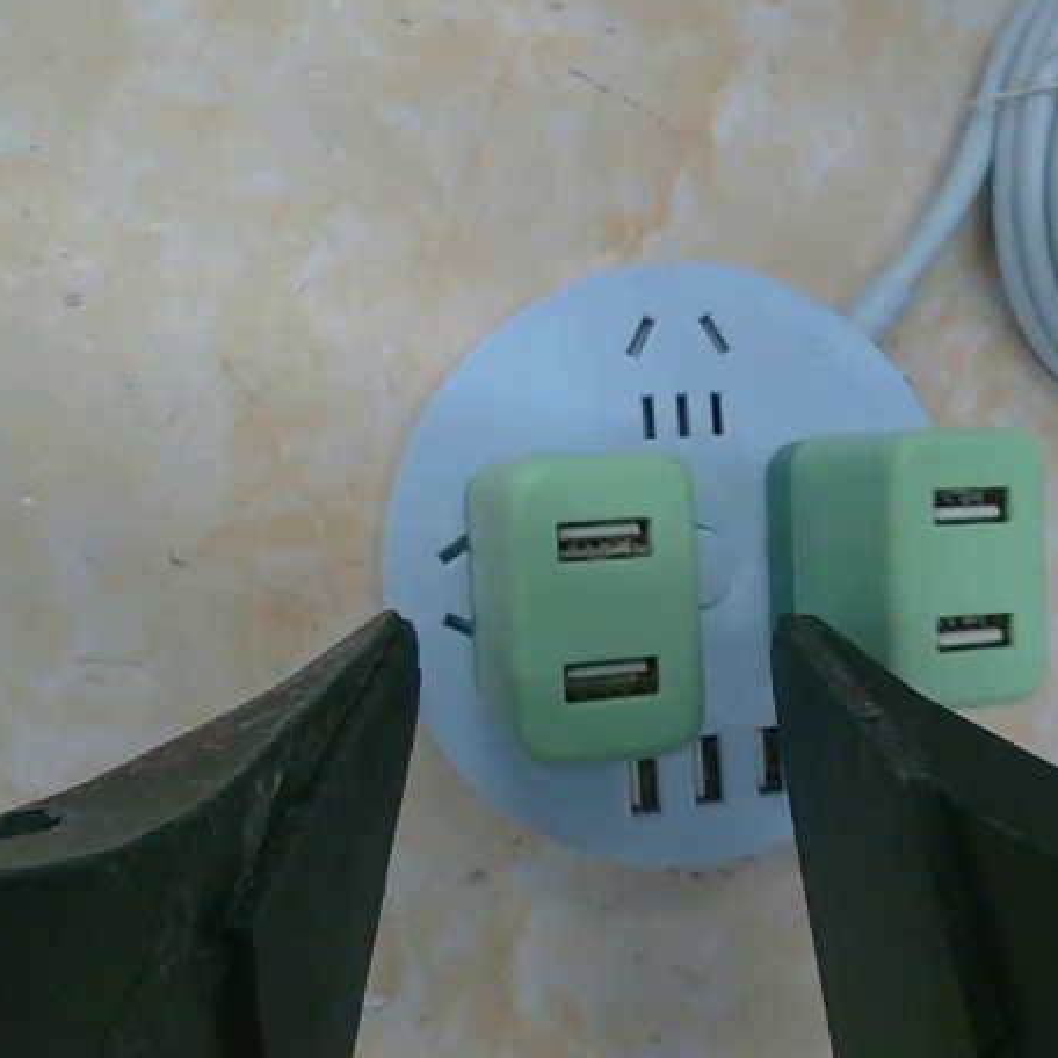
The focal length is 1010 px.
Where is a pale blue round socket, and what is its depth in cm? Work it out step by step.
Pixel: (648, 337)
Edge pixels: (535, 830), (721, 268)
Apparent size = sqrt((721 - 535)**2 + (830 - 268)**2) = 592 px
Actual size ~ 10.3 cm
Distance = focal length * actual size / apparent size = 1010 * 10.3 / 592 = 17.6 cm
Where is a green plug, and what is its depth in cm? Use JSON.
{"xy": [908, 553], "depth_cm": 13.9}
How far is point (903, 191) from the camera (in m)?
0.220
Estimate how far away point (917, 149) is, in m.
0.221
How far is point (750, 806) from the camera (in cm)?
18.0
